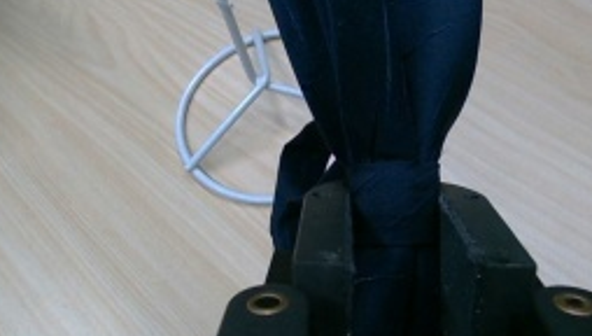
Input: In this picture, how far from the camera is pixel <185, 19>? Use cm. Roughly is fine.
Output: 40 cm
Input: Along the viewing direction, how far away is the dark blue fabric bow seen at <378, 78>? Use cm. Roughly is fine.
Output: 9 cm
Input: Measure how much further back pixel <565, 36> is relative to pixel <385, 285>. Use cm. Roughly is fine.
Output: 23 cm
